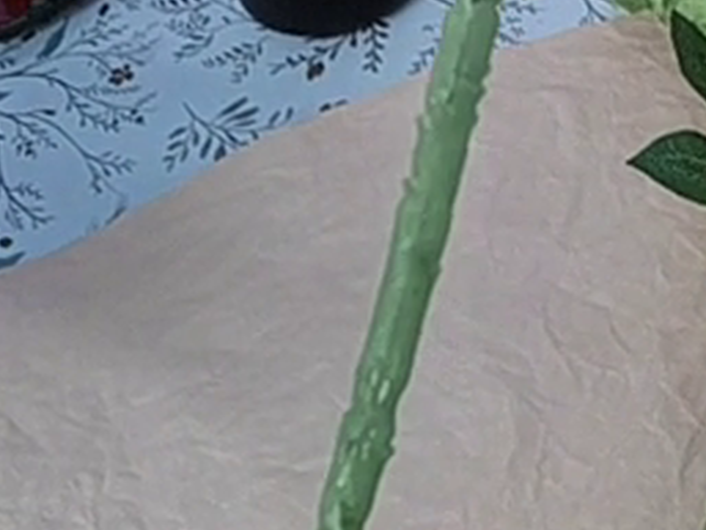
Which one's nearer, the spot at column 657, row 432 or the spot at column 221, row 221? the spot at column 657, row 432
Looking at this photo, would you say the spot at column 199, row 17 is nearer to the camera than the spot at column 234, row 405? (Y/N) N
Work out how far the spot at column 358, row 210 is from the camera's viewpoint. 342 millimeters
How far from the camera would you say the spot at column 155, row 391 is? 332 millimeters
How far away does the spot at column 696, row 292 sit from the point where this was shot? 288 millimeters
How much distance lies between the spot at column 155, row 391 and the spot at column 221, row 221, point to point? 73 millimeters
